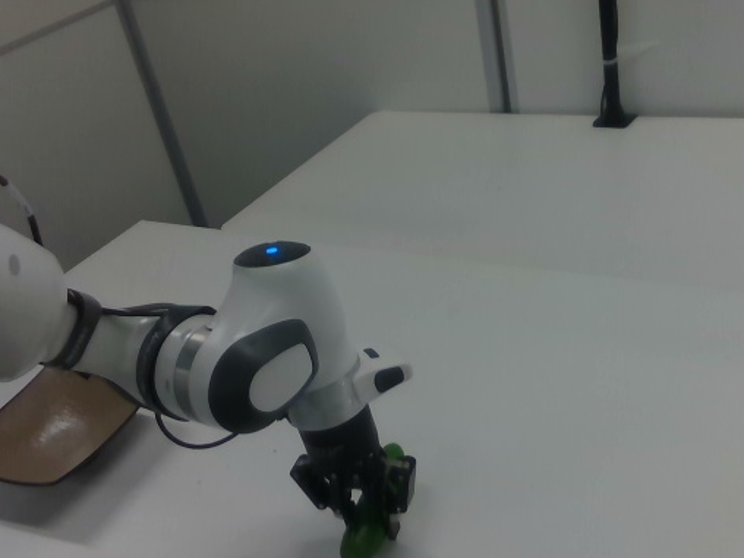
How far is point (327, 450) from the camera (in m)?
0.866
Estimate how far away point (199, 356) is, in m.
0.735
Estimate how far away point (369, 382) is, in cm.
85.5
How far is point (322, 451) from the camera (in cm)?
86.7
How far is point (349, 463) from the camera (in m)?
0.875
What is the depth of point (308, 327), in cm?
79.0
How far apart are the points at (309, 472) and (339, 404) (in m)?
0.139
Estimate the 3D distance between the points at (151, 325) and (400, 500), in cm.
30.9
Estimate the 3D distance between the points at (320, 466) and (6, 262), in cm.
40.6
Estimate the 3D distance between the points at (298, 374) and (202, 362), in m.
0.082
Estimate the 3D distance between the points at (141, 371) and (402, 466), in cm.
27.8
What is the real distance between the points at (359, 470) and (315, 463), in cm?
4.9
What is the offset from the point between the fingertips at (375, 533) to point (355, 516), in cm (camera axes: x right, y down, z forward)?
-2.2, -1.9, -0.1
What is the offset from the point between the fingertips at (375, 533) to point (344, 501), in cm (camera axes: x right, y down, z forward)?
-3.2, -3.8, -1.4
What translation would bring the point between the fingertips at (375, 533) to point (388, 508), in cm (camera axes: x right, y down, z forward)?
1.6, -3.7, -4.1
